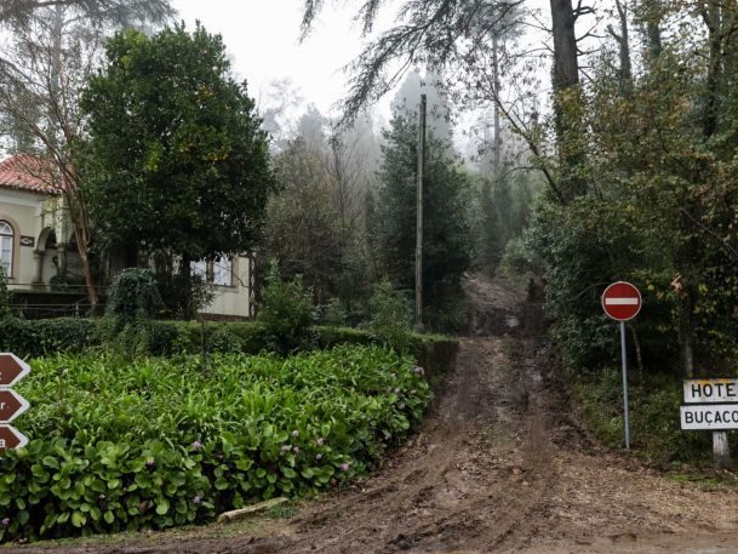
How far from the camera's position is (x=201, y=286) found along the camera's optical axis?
16234mm

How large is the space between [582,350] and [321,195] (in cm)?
1326

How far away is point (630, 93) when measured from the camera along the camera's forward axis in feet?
37.1

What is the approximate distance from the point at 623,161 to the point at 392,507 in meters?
5.86

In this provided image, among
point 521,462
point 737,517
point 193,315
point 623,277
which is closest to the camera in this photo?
point 737,517

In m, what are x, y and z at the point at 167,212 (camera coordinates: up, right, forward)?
(1.45, -4.50, 17.08)

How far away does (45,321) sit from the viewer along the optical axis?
48.0 ft

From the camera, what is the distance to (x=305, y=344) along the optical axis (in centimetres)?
1466

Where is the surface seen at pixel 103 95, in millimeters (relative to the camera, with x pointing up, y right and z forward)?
(4191, -6103, 17468)

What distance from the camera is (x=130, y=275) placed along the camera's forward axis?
1484 cm

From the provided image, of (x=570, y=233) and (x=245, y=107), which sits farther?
(x=245, y=107)

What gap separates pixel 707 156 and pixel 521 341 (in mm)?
9311

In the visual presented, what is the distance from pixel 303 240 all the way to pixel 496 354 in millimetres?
9062

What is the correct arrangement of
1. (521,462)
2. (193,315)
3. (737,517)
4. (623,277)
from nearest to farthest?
(737,517) < (521,462) < (623,277) < (193,315)

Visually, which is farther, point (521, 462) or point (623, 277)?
point (623, 277)

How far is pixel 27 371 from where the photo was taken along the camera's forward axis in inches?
303

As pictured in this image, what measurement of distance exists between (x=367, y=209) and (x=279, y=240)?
5033 mm

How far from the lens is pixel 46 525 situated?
25.3 feet

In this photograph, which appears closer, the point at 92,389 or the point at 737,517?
the point at 737,517

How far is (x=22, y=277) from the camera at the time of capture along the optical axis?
22.6 m

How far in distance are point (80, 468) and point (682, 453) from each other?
26.1ft

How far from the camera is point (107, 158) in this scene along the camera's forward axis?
56.0 ft

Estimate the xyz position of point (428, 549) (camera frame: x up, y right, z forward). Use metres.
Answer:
(-2.64, 0.58, 7.53)
